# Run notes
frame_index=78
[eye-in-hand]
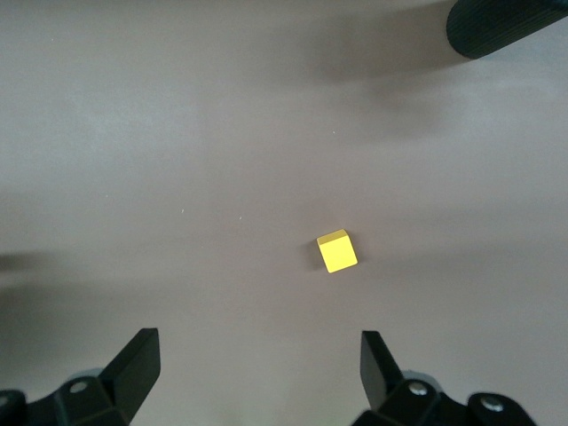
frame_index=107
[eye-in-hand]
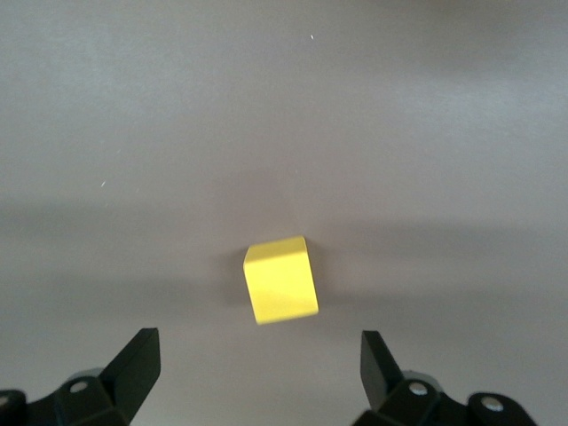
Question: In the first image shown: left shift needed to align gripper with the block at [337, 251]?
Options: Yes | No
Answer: No

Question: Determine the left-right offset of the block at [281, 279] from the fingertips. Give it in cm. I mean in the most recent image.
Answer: Right 0.8 cm.

